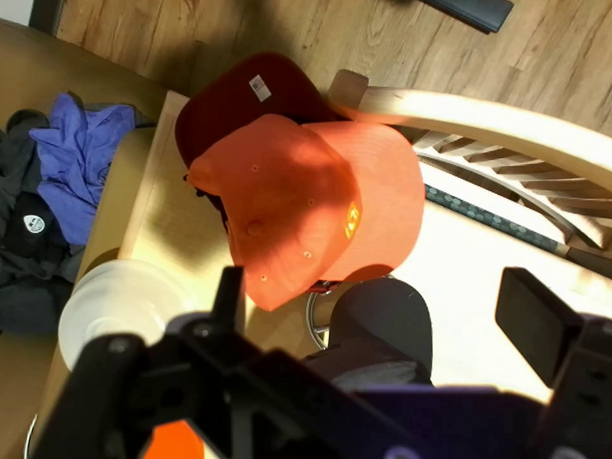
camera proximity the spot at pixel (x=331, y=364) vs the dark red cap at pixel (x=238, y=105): spot at pixel (x=331, y=364)
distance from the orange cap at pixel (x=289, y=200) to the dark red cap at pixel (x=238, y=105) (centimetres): 16.5
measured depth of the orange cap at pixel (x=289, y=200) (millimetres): 430
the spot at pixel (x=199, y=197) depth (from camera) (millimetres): 584
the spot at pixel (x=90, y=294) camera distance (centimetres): 58.2
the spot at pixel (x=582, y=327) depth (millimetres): 123
